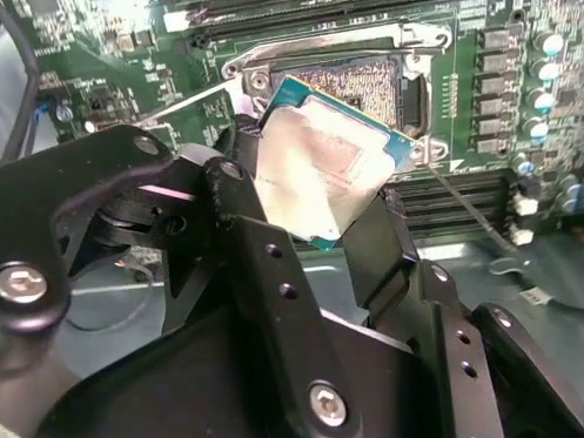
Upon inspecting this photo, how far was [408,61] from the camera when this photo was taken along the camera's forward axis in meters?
0.20

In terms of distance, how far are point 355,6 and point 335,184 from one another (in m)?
0.09

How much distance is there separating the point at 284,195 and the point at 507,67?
13.1 cm

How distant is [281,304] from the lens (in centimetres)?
7.5

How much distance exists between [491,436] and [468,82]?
0.584 ft

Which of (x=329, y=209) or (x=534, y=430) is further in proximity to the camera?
(x=329, y=209)

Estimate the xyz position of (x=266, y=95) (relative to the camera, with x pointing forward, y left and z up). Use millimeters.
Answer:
(214, 12, 57)

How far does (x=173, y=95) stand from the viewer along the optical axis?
22.0 centimetres

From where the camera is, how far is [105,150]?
0.09 m

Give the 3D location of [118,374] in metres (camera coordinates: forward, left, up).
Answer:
(0.060, 0.023, -0.020)

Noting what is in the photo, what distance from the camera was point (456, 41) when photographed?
7.99 inches

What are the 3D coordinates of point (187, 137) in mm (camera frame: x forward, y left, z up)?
(234, 53, 41)

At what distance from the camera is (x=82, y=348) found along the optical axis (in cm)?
25.4

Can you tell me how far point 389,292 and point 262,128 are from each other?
2.31 inches

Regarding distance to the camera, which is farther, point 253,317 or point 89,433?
point 253,317

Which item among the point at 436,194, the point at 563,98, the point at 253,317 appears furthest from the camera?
the point at 436,194

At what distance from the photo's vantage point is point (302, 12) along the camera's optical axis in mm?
194

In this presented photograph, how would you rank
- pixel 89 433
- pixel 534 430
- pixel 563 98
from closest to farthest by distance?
pixel 89 433
pixel 534 430
pixel 563 98

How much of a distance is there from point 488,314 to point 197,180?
0.08 metres

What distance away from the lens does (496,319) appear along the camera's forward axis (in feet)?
0.36

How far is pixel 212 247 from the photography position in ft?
0.32

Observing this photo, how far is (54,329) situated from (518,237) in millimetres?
238
